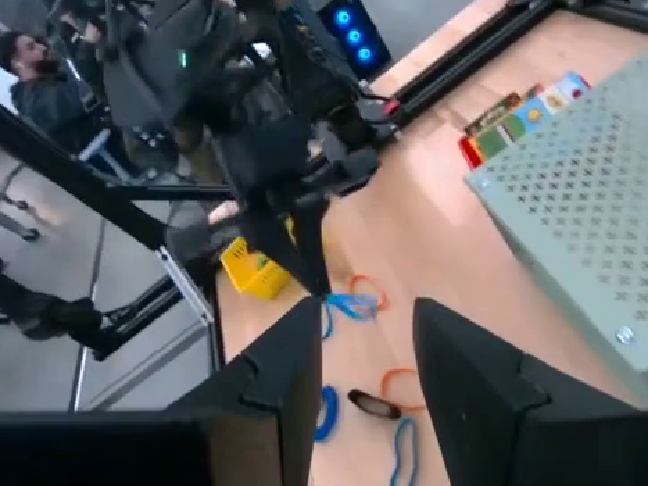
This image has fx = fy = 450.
the spot at 219,102 observed depth ... 31.9 cm.
the spot at 444,297 camera range ... 51.1 cm.
depth to the spot at 92,127 ... 218.3 cm.
the spot at 378,46 range from camera ... 259.1 cm.
est. distance the spot at 132,214 to the spot at 444,297 ... 48.9 cm.
viewer distance to the spot at 289,54 ... 62.3 cm.
